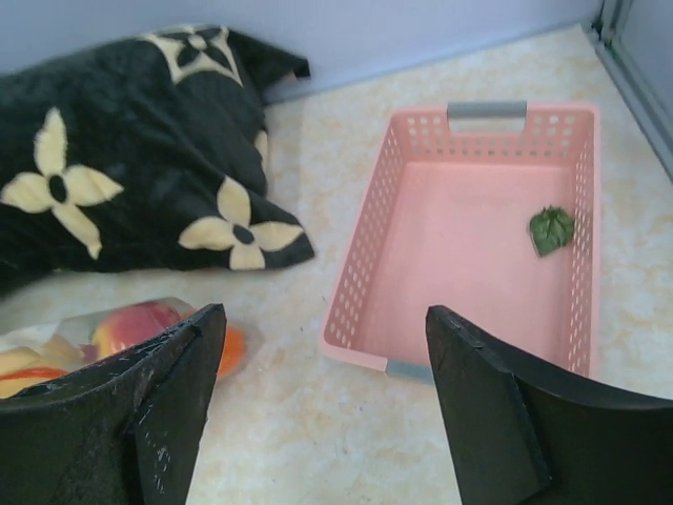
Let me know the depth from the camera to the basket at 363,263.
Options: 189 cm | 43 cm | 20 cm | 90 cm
43 cm

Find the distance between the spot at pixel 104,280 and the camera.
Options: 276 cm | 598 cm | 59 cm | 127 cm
59 cm

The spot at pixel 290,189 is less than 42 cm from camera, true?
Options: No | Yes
No

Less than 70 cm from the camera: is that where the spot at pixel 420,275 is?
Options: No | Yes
Yes

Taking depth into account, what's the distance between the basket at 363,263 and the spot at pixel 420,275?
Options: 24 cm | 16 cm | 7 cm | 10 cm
7 cm

